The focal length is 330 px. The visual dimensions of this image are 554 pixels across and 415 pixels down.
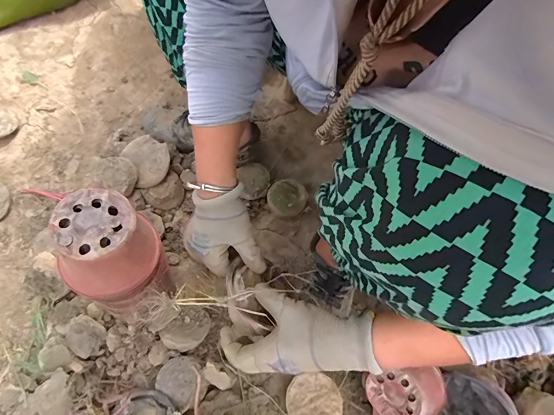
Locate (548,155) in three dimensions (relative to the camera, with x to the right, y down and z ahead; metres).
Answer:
(0.095, -0.018, 0.125)

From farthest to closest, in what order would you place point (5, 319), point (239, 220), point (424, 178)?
point (5, 319), point (239, 220), point (424, 178)

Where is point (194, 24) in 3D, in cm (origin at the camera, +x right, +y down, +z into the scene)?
(-8.3, -18.2, 32.0)

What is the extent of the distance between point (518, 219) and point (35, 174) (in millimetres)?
716

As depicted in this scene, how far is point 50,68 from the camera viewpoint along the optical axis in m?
0.703

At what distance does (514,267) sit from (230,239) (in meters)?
0.279

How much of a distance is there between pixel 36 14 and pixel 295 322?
3.159 feet

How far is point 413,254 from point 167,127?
21.57 inches

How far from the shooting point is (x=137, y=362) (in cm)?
45.9

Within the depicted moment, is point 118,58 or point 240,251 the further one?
point 118,58

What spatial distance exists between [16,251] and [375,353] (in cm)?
57.3

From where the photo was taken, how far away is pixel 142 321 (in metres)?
0.458

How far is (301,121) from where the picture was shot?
2.349ft

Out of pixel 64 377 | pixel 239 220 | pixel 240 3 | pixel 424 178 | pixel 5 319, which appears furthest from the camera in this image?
pixel 5 319

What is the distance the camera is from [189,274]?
53.9 centimetres

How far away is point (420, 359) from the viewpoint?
30.5 centimetres

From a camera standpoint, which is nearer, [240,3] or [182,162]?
[240,3]

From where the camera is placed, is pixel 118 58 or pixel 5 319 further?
pixel 118 58

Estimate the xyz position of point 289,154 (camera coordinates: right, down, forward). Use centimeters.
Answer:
(2.3, -10.8, 66.7)

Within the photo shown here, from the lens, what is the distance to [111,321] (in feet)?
1.535

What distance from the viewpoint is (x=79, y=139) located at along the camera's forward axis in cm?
63.1

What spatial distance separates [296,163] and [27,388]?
557mm

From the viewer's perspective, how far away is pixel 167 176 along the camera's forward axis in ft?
1.860
